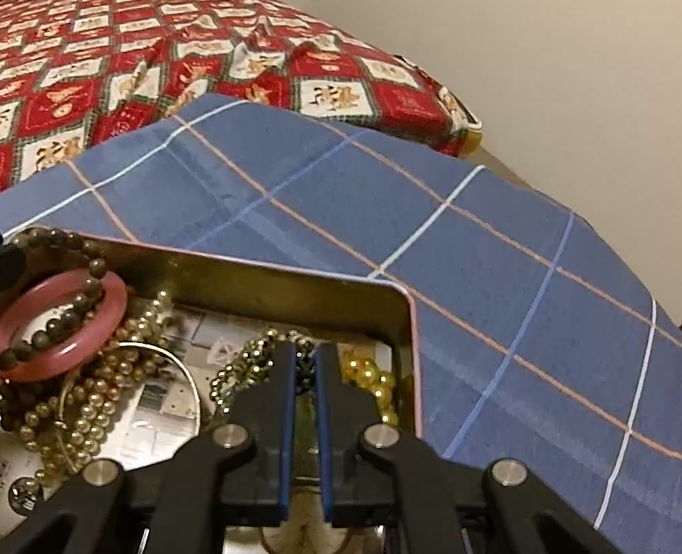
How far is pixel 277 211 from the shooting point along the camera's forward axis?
269 mm

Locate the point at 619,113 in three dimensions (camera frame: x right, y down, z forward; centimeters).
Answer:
(82.2, -44.9, 93.8)

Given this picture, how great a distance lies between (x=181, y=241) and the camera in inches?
9.57

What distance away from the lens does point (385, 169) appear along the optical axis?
1.021ft

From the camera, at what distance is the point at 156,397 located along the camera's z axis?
0.564 feet

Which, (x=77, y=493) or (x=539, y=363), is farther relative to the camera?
(x=539, y=363)

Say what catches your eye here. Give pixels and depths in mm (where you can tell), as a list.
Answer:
- tin (400, 310): 183 mm
- watch (305, 538): 123 mm
- gold bead chain (243, 365)

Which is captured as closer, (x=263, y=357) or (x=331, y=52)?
(x=263, y=357)

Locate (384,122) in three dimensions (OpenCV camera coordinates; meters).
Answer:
(0.049, -0.164, 0.422)

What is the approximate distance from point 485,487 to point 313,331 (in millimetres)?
149

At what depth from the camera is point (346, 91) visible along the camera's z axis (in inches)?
17.11

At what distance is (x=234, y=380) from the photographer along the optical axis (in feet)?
0.508

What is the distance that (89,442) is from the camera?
0.145 m

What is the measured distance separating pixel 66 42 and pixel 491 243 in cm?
73.6

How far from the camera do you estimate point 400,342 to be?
0.184 meters

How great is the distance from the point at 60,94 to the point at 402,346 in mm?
431

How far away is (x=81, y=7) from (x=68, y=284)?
102.2 cm

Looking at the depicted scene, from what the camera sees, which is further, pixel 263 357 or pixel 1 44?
pixel 1 44
